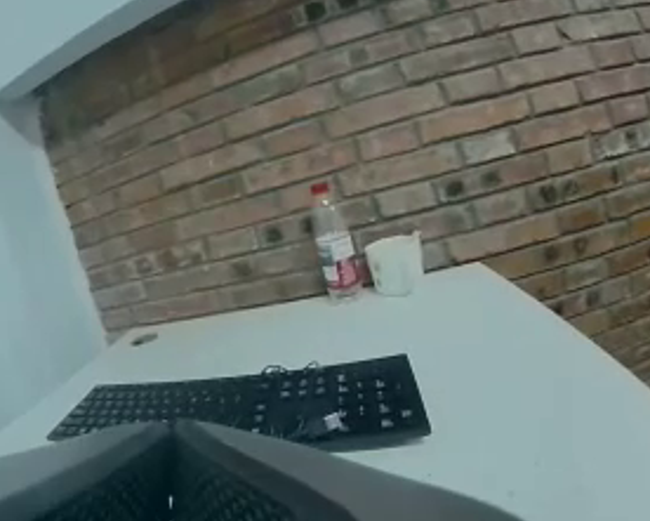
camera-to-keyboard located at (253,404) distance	14.4 inches.
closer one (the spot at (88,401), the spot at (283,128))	The spot at (88,401).
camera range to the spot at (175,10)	24.7 inches.
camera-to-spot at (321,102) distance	26.7 inches.
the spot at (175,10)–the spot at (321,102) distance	14.8 inches.
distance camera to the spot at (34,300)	23.4 inches.
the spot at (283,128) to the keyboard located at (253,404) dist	20.6 inches.
